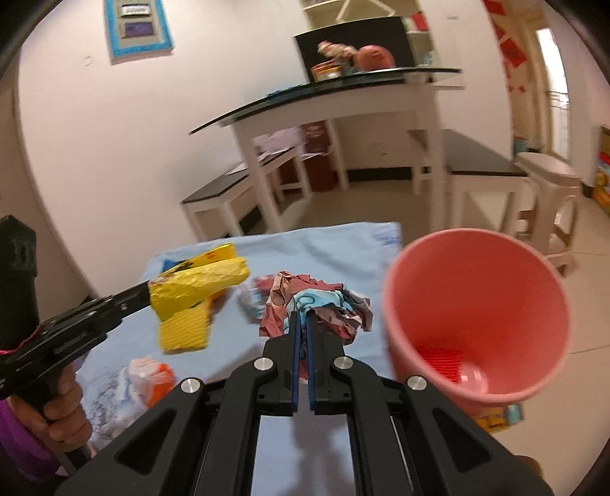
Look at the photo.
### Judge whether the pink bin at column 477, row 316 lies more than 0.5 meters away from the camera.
nope

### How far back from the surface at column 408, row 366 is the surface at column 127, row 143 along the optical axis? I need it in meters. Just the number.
0.608

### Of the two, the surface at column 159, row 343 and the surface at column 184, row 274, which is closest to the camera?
surface at column 184, row 274

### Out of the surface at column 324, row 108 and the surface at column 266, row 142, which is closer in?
surface at column 324, row 108

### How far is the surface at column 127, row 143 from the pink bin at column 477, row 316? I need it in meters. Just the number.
1.339

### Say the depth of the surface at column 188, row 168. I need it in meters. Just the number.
1.127

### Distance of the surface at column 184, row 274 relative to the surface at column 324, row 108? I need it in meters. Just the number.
0.599

